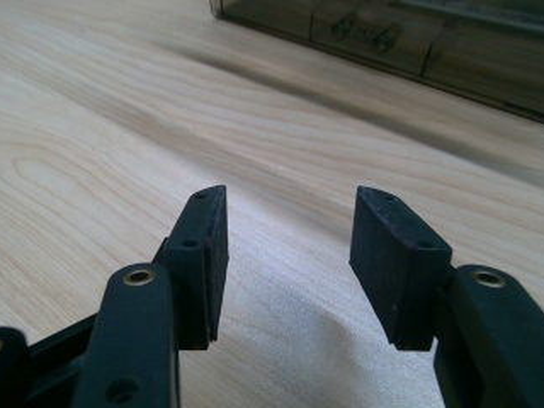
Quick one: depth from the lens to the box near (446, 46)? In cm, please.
18.8 centimetres
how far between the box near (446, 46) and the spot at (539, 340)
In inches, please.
6.8 inches
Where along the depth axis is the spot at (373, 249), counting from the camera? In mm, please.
90 millimetres
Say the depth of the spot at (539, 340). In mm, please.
54 millimetres
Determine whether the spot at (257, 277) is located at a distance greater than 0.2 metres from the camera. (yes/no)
no
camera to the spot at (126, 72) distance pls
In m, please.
0.222 metres
